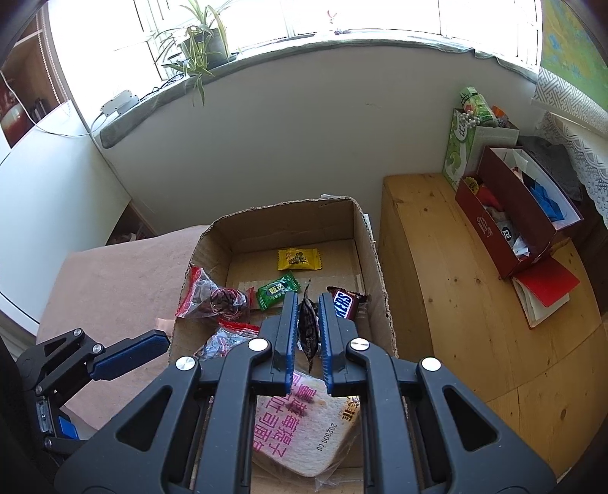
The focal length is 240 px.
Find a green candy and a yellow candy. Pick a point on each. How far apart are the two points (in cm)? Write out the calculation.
Green candy: pixel (276, 293), depth ~ 23.4 cm
Yellow candy: pixel (298, 259), depth ~ 25.4 cm
Offset across the image ~ 4.1 cm
Depth offset = 25.4 - 23.4 = 2.0 cm
Total distance = sqrt(offset across the image**2 + depth offset**2) = sqrt(4.1**2 + 2.0**2) = 4.6 cm
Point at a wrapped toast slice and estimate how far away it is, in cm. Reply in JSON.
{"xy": [304, 429], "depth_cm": 12.3}
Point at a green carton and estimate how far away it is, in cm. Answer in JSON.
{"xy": [461, 148], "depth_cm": 53.1}
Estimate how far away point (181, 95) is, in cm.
48.6
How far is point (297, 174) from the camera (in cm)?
71.9
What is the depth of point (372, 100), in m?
0.524
